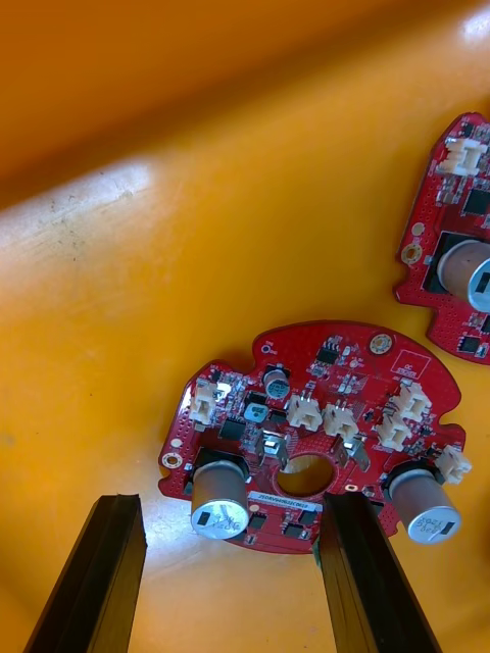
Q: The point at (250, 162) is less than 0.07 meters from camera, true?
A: no
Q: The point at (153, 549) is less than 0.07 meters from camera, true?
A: no
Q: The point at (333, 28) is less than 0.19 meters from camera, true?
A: yes
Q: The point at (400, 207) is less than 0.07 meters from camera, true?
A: no
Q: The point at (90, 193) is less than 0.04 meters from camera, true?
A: no
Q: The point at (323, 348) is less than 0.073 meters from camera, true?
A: no
